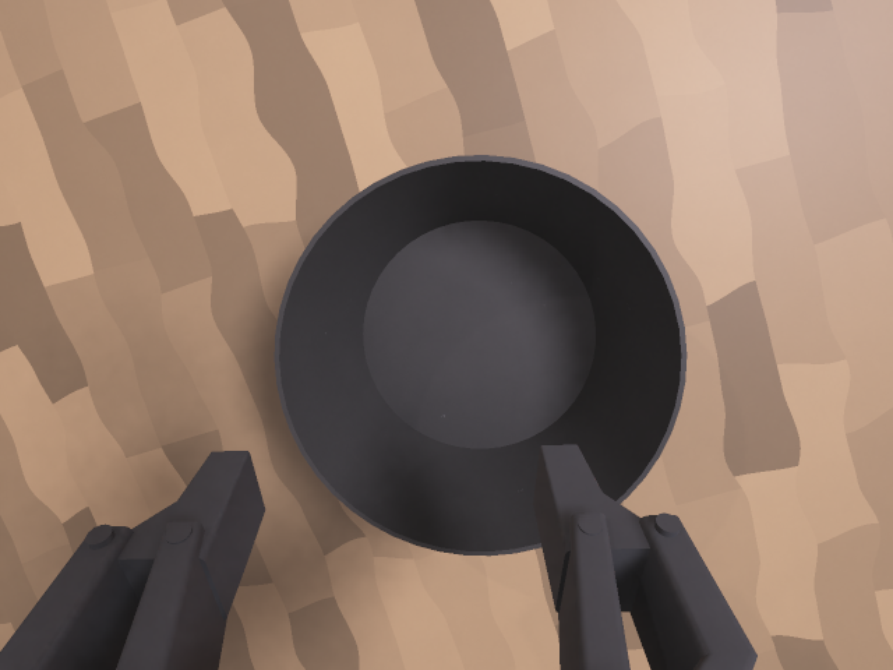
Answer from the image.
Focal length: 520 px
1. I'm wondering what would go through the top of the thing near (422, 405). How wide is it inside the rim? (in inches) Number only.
5.2
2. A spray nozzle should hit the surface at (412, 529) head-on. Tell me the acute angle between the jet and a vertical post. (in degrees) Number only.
73
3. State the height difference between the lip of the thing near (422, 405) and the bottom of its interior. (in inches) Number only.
2.1
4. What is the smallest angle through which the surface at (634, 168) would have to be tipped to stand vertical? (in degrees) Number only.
90
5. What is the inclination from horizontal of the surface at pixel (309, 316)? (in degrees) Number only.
73
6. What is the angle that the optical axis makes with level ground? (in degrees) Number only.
78
